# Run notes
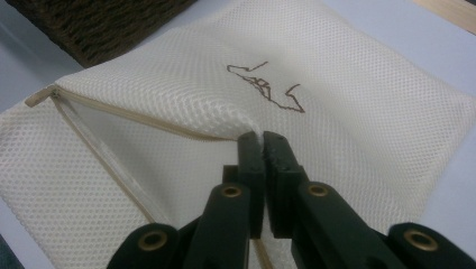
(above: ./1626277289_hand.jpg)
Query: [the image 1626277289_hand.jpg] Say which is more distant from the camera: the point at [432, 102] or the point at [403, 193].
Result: the point at [432, 102]
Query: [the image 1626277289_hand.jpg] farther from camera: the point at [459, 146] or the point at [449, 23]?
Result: the point at [449, 23]
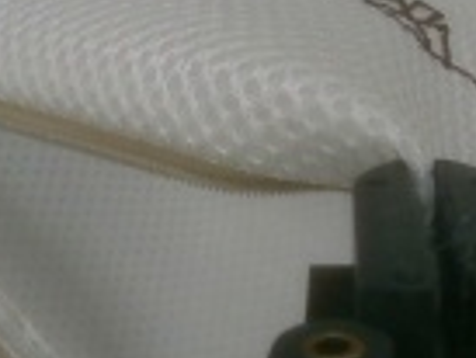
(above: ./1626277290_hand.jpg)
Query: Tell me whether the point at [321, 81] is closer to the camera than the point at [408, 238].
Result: no
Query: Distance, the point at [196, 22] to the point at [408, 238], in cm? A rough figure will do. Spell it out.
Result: seven centimetres
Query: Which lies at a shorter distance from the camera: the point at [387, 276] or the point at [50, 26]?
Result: the point at [387, 276]
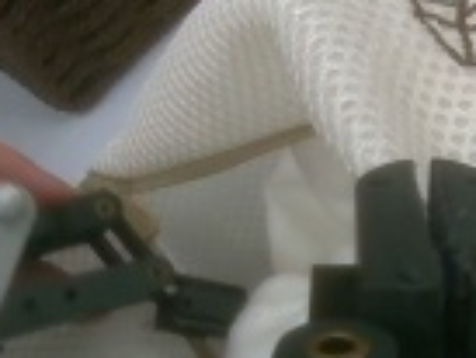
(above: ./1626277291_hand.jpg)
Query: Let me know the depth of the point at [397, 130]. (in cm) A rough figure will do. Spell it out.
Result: thirteen centimetres
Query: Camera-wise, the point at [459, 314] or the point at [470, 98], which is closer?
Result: the point at [459, 314]
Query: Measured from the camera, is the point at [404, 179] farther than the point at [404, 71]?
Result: no
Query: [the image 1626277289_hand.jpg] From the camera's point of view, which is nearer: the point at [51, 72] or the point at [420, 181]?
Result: the point at [420, 181]
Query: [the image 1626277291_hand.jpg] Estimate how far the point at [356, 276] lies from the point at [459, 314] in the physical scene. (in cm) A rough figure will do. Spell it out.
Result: one centimetre
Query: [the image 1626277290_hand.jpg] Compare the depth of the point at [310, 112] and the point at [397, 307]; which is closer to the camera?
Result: the point at [397, 307]
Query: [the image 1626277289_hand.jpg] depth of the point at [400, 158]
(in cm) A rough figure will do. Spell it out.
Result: twenty-three centimetres
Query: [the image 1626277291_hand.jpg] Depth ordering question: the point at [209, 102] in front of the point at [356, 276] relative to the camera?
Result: no
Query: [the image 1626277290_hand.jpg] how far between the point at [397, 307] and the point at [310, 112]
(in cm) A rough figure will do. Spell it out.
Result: four centimetres
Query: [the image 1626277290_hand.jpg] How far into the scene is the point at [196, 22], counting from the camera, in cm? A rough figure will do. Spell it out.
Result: fourteen centimetres
